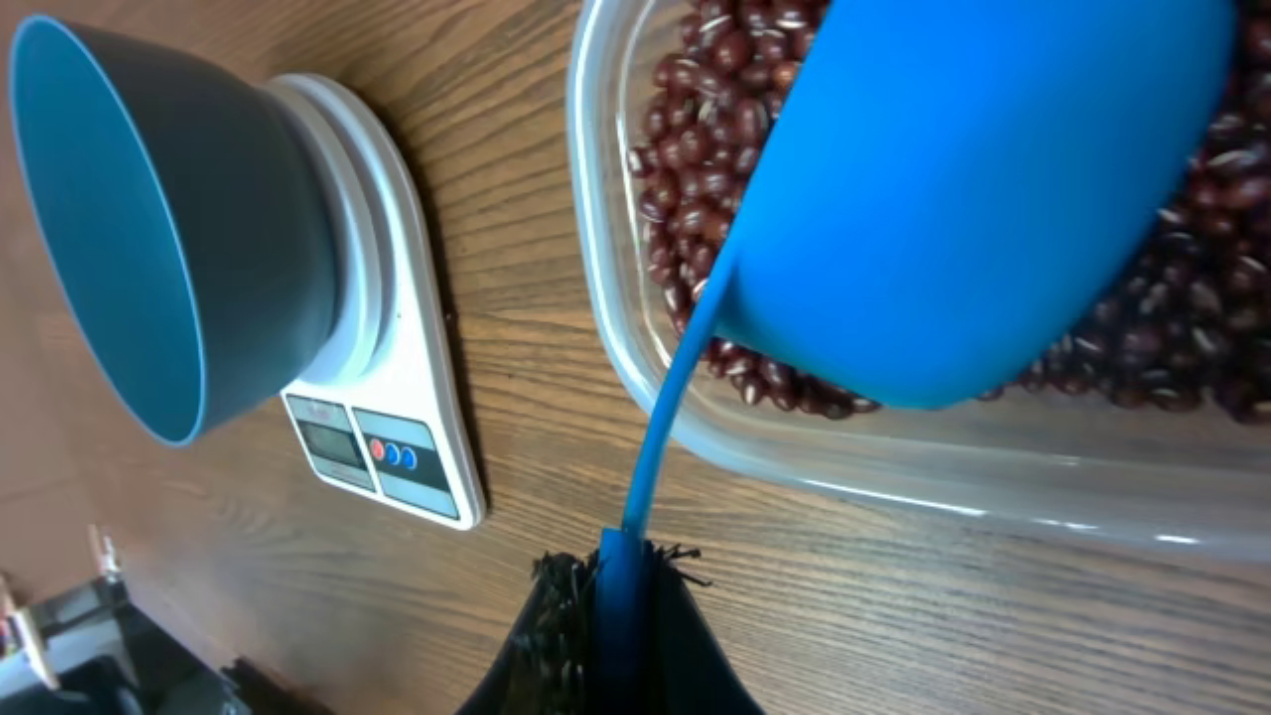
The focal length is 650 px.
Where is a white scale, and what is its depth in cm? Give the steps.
Pixel: (372, 404)
Endpoints: (304, 75), (395, 506)
Apparent size = √((395 − 304)² + (506 − 75)²) = 441 px
Actual size ≈ 21.6 cm
Distance = focal length × actual size ÷ apparent size = 650 × 21.6 ÷ 441 = 31.8 cm
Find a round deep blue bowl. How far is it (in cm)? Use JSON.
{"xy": [173, 195], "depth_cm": 20.0}
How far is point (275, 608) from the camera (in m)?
0.557
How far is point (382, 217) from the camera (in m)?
0.267
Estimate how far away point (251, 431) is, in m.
0.481
